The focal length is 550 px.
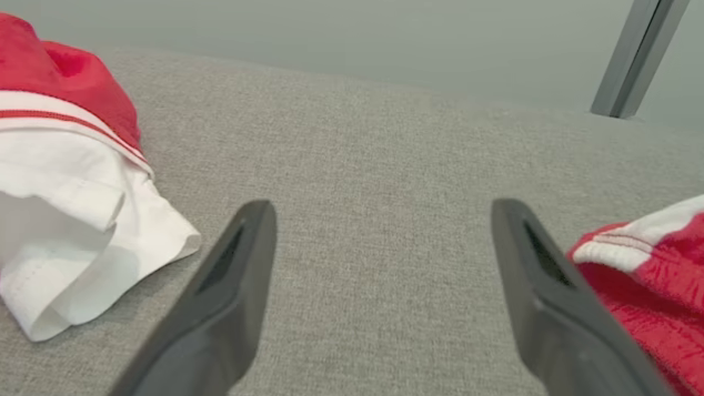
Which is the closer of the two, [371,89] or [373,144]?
[373,144]

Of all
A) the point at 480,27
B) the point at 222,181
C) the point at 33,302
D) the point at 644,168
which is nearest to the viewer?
the point at 33,302

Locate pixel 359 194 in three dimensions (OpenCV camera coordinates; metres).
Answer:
(0.004, -0.001, 0.267)

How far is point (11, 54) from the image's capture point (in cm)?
22.0

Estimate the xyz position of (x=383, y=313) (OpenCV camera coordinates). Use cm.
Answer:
(1.2, 4.3, 21.0)

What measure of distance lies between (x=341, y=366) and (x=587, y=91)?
1.911ft

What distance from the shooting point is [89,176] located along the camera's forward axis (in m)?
0.205

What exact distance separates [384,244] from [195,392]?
172 mm

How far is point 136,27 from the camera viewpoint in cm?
64.7

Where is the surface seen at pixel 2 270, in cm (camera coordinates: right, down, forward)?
(-11.5, 2.4, 19.1)

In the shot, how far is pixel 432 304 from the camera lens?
21.5 cm

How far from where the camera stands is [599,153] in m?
0.330

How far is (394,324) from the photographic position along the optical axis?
0.207 metres

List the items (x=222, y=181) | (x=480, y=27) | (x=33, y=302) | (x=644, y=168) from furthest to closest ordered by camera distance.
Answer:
(x=480, y=27)
(x=644, y=168)
(x=222, y=181)
(x=33, y=302)

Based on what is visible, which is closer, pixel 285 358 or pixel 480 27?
pixel 285 358

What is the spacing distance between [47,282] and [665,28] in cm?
67.0

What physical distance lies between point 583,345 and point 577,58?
0.635 m

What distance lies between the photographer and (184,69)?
1.220 feet

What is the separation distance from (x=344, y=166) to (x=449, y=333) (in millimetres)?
112

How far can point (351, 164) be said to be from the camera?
0.289 meters

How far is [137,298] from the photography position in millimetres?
206

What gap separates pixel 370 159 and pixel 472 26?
39.0 centimetres

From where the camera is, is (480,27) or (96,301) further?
(480,27)
